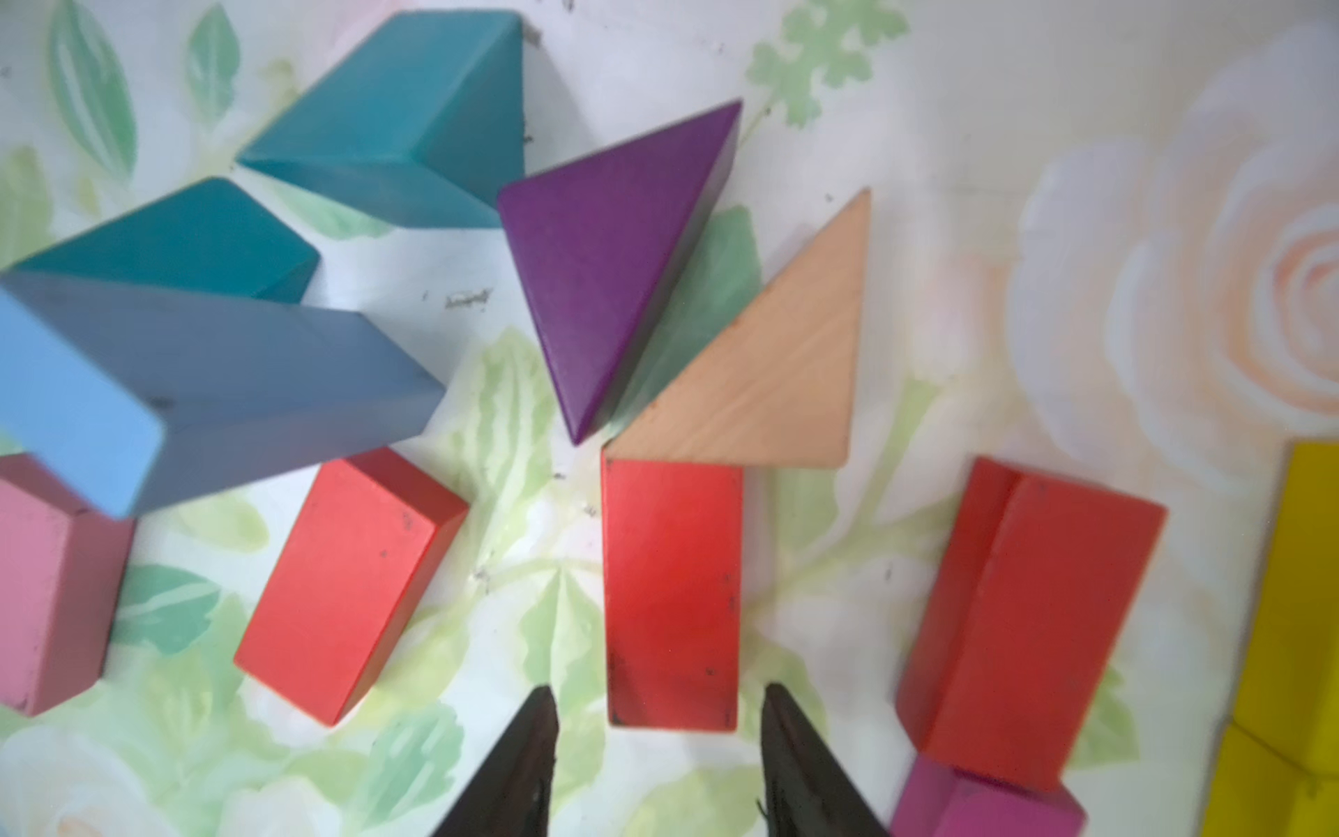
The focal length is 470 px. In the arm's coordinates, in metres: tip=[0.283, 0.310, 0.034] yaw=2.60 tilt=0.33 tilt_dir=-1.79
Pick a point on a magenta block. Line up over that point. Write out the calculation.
Magenta block: at (950, 803)
Where the gripper would land: (663, 681)
Error right in the picture ≈ 0.063 m
Error up in the picture ≈ -0.023 m
Picture right, in the arm's axes = (cos(yaw), sin(yaw)) = (cos(2.60), sin(2.60)) = (-0.857, 0.516)
Picture up, in the arm's axes = (-sin(yaw), cos(yaw)) = (-0.516, -0.857)
Move = error right * picture right + error up * picture up = 0.063 * (-0.857, 0.516) + (-0.023) * (-0.516, -0.857) = (-0.042, 0.052) m
New position = tip + move = (0.283, 0.310) + (-0.042, 0.052) = (0.241, 0.362) m
Length of the move = sqrt((-0.042)^2 + 0.052^2) = 0.067 m
Already lined up (within 0.02 m)? 0.067 >= 0.02, so no
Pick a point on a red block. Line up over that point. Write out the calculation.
Red block: at (379, 518)
Where the gripper would land: (663, 681)
Error right in the picture ≈ -0.063 m
Error up in the picture ≈ 0.032 m
Picture right, in the arm's axes = (cos(yaw), sin(yaw)) = (cos(2.60), sin(2.60)) = (-0.857, 0.516)
Picture up, in the arm's axes = (-sin(yaw), cos(yaw)) = (-0.516, -0.857)
Move = error right * picture right + error up * picture up = -0.063 * (-0.857, 0.516) + 0.032 * (-0.516, -0.857) = (0.037, -0.060) m
New position = tip + move = (0.283, 0.310) + (0.037, -0.060) = (0.320, 0.250) m
Length of the move = sqrt(0.037^2 + (-0.060)^2) = 0.070 m
Already lined up (within 0.02 m)? 0.070 >= 0.02, so no
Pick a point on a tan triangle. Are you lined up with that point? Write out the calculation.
Tan triangle: at (755, 405)
Where the gripper would land: (663, 681)
Error right in the picture ≈ 0.017 m
Error up in the picture ≈ 0.057 m
Picture right, in the arm's axes = (cos(yaw), sin(yaw)) = (cos(2.60), sin(2.60)) = (-0.857, 0.516)
Picture up, in the arm's axes = (-sin(yaw), cos(yaw)) = (-0.516, -0.857)
Move = error right * picture right + error up * picture up = 0.017 * (-0.857, 0.516) + 0.057 * (-0.516, -0.857) = (-0.044, -0.040) m
New position = tip + move = (0.283, 0.310) + (-0.044, -0.040) = (0.239, 0.270) m
Length of the move = sqrt((-0.044)^2 + (-0.040)^2) = 0.059 m
Lined up (within 0.02 m)? 0.059 >= 0.02, so no
